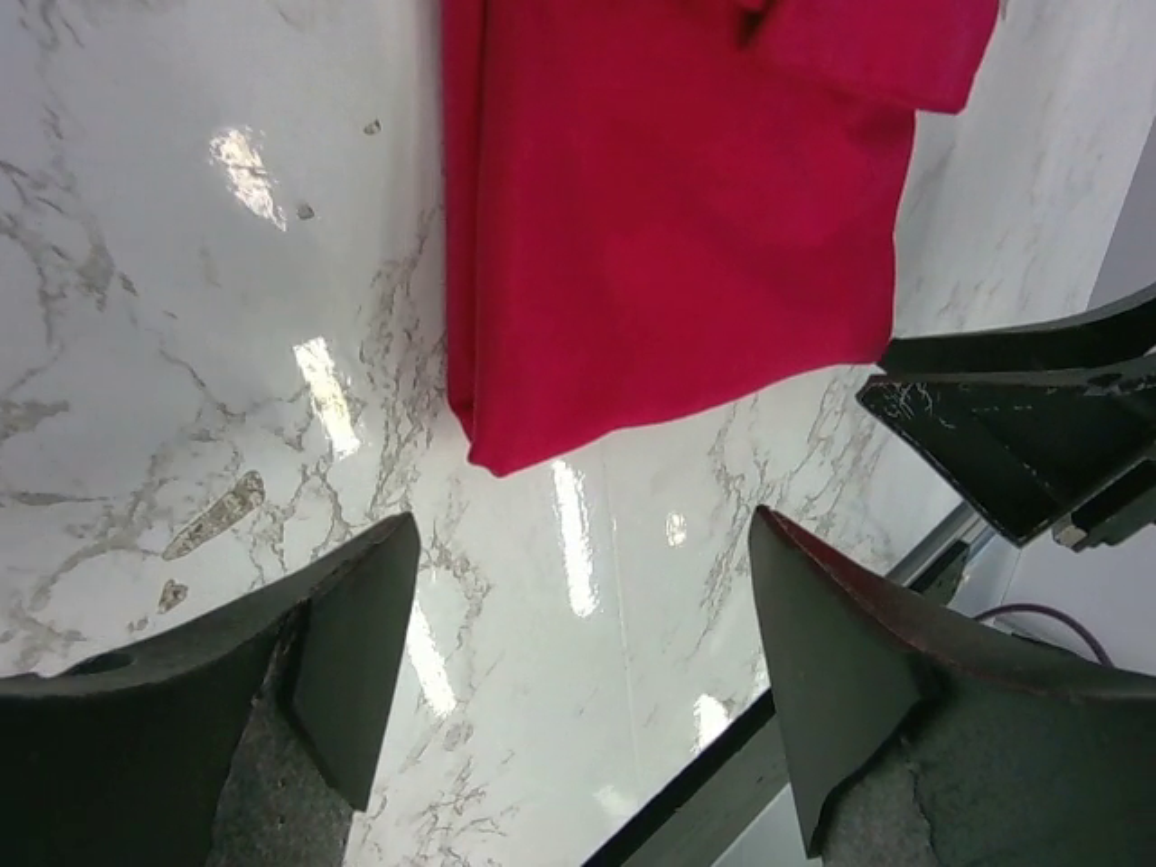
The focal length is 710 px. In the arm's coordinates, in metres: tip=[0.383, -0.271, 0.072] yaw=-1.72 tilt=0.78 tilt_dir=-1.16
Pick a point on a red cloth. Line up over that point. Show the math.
Red cloth: at (676, 172)
Spot straight below the gripper: (481, 455)
Error right in the image ≈ 0.070 m
Error up in the image ≈ 0.059 m
Image right, in the arm's axes = (cos(yaw), sin(yaw)) = (cos(-1.72), sin(-1.72)) = (-0.149, -0.989)
Image up, in the arm's axes = (-sin(yaw), cos(yaw)) = (0.989, -0.149)
Move = error right · image right + error up · image up = 0.070 · (-0.149, -0.989) + 0.059 · (0.989, -0.149) = (0.048, -0.078) m
New position = tip + move = (0.383, -0.271) + (0.048, -0.078) = (0.431, -0.349) m
Distance to move = √(0.048² + (-0.078)²) = 0.092 m
Lined up to begin with (within 0.02 m)? 0.092 ≥ 0.02, so no
